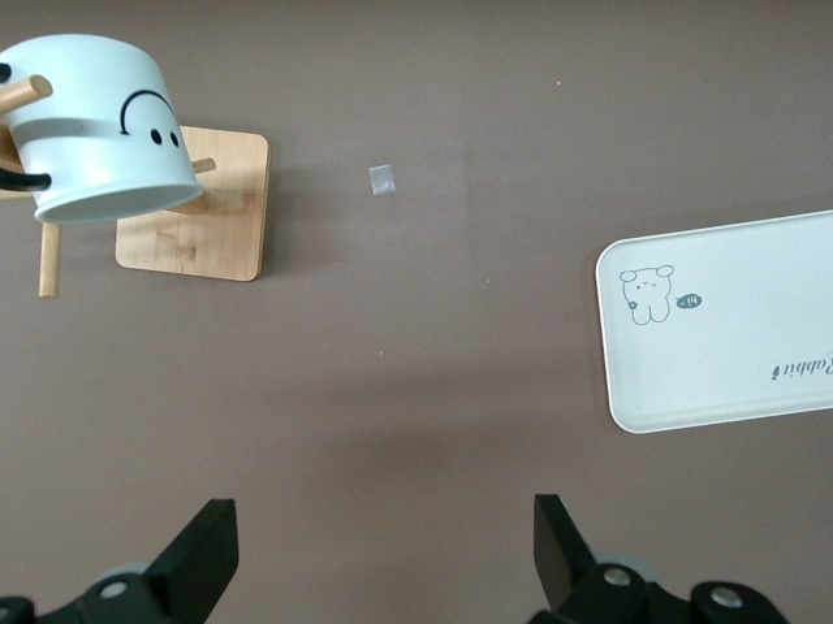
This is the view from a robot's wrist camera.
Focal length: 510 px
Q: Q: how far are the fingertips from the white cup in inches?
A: ~10.3in
